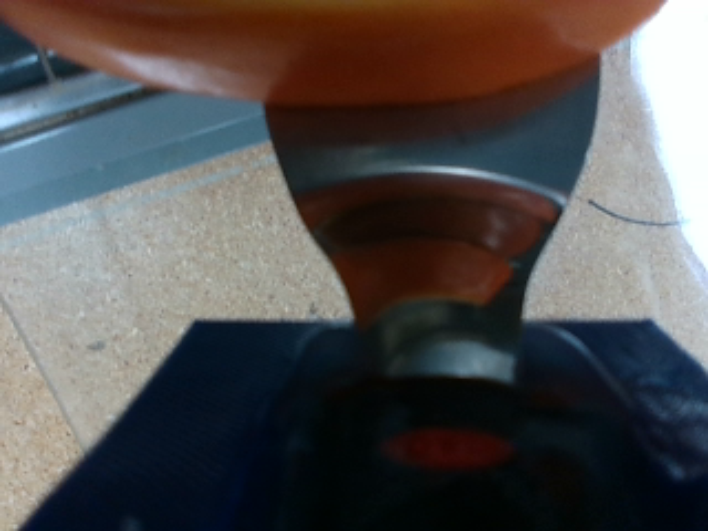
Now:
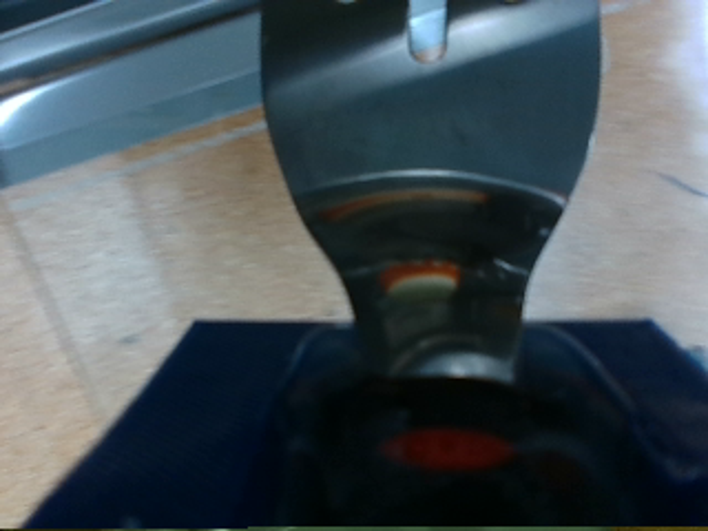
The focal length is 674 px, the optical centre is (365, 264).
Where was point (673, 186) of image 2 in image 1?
[596, 211]
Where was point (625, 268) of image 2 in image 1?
[550, 283]
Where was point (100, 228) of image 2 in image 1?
[69, 247]
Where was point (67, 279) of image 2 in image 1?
[39, 293]
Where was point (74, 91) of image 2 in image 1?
[40, 161]
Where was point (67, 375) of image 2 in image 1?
[42, 376]
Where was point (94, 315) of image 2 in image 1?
[65, 324]
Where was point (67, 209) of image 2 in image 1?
[37, 229]
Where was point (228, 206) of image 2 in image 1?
[188, 227]
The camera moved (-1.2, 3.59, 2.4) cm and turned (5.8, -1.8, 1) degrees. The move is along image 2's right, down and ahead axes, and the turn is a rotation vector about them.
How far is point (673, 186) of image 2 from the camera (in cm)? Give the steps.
Match in image 1: (596, 211)
Lens distortion: small
With the camera's turn undone = (596, 211) rotated by (-5.8, 1.8, -1) degrees = (619, 275)
Disparity in y = 275 - 186 = 89 px
Pixels from centre = 275 - 264 = 11 px
Depth = (focal length * move down - pixels from centre * move ahead) / disparity = (674 * 3.59 - 11 * 2.4) / 89 = (2419.66 - 26.4) / 89 = 2393.26 / 89 = 26.9 cm
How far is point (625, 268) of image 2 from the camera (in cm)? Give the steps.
Match in image 1: (550, 283)
Lens distortion: small
With the camera's turn undone = (550, 283) rotated by (-5.8, 1.8, -1) degrees = (575, 349)
Disparity in y = 349 - 268 = 81 px
Pixels from centre = 349 - 264 = 85 px
Depth = (focal length * move down - pixels from centre * move ahead) / disparity = (674 * 3.59 - 85 * 2.4) / 81 = (2419.66 - 204) / 81 = 2215.66 / 81 = 27.4 cm
